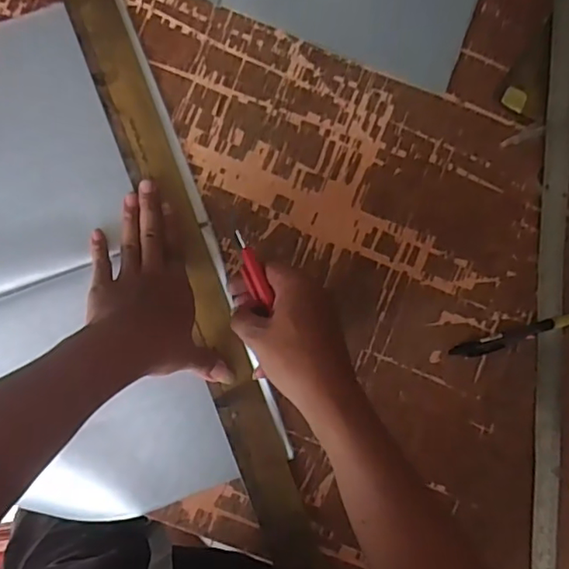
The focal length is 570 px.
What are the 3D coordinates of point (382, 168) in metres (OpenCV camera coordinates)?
(0.092, -0.109, 0.575)

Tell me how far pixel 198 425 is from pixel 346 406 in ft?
0.563

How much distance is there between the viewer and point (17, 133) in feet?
1.669

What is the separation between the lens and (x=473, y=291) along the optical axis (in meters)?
0.576

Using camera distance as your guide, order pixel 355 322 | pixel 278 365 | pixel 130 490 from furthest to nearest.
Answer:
pixel 355 322, pixel 130 490, pixel 278 365

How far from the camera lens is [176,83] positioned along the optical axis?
551mm

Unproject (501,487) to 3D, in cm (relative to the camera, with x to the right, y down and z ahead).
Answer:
(20.9, 19.7, 55.9)

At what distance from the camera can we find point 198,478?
19.97 inches

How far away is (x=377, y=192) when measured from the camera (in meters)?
0.571

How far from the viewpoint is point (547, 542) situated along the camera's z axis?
1.832ft

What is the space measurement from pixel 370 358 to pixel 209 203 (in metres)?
0.211

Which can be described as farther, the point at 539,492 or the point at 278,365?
the point at 539,492

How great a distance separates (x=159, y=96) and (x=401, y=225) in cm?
26.0

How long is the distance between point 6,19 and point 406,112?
0.385 meters

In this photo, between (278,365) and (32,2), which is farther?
(32,2)

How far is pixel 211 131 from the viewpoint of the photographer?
0.551 metres

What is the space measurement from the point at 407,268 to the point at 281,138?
0.567 feet

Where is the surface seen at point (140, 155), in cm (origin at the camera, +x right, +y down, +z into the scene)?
(-13.4, -11.8, 53.3)

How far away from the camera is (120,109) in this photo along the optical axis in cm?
53.6

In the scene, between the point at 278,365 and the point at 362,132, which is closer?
the point at 278,365

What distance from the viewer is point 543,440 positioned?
56.9 centimetres

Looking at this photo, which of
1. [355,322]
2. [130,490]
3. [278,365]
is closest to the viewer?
[278,365]

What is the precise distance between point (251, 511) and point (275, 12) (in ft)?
1.570
